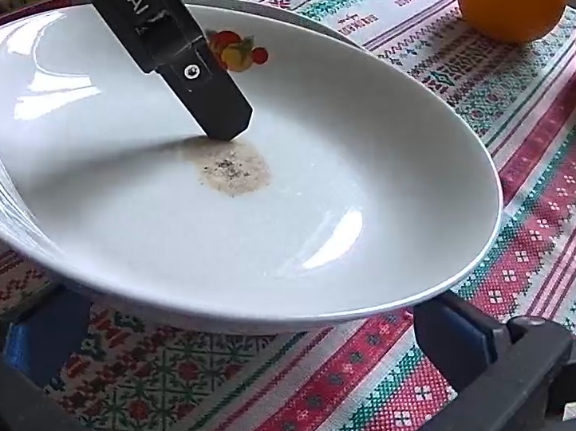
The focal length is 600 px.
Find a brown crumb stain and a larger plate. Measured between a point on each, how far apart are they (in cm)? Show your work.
Brown crumb stain: at (234, 169), depth ~ 17.5 cm
Larger plate: at (354, 201), depth ~ 16.6 cm
Offset in the image plane ~ 3.5 cm
Depth offset = 17.5 - 16.6 = 0.9 cm
Distance = sqrt(offset in the image plane**2 + depth offset**2) = sqrt(3.5**2 + 0.9**2) = 3.6 cm
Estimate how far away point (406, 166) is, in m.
0.173
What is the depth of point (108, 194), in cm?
16.0
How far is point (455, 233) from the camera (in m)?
0.145
